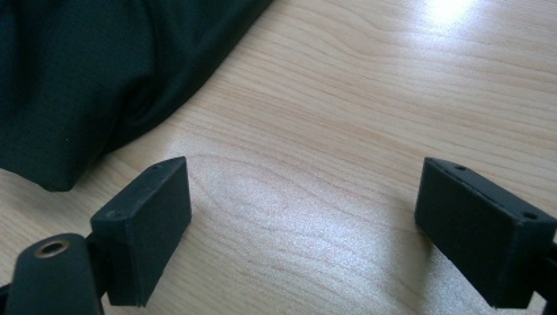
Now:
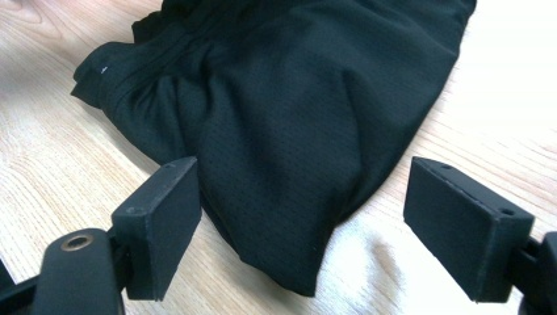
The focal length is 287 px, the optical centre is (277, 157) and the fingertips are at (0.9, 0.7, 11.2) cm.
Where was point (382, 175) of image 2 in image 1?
[187, 85]
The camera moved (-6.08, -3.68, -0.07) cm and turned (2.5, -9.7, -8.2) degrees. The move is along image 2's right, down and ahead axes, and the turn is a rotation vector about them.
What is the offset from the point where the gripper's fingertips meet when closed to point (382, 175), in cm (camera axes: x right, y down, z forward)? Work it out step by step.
Same point in image 1: (187, 85)
Lens distortion: small
With the camera's turn undone = (187, 85) rotated by (-2.5, 9.7, 8.2) degrees = (248, 92)
Parallax in x = 248 - 382 = -134 px
Pixels from centre = 248 - 277 = -29 px
Depth = (focal length * move right - pixels from centre * move ahead) / parallax = (287 * (-6.08) - (-29) * (-0.07)) / (-134) = (-1744.96 - 2.03) / (-134) = -1746.99 / (-134) = 13.0 cm
Right of the camera = (x - centre x) * depth / focal length = (382 - 277) * 13.0 / 287 = 4.8 cm
Down from the camera = (y - centre y) * depth / focal length = (175 - 157) * 13.0 / 287 = 0.8 cm
Offset = (right, down, depth) - fingertips = (4.8, 0.8, 13.0) - (0.9, 0.7, 11.2) = (3.9, 0.1, 1.8) cm
If I closed now, would that point be between the fingertips? no
